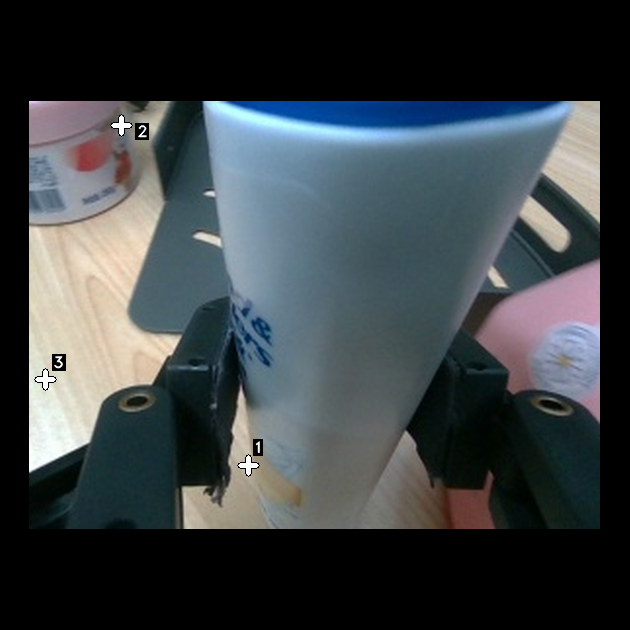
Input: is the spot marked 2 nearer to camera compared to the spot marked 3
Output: No.
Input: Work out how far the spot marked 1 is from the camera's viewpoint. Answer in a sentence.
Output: The distance from the camera to the spot marked 1 comes out to 6.4 inches.
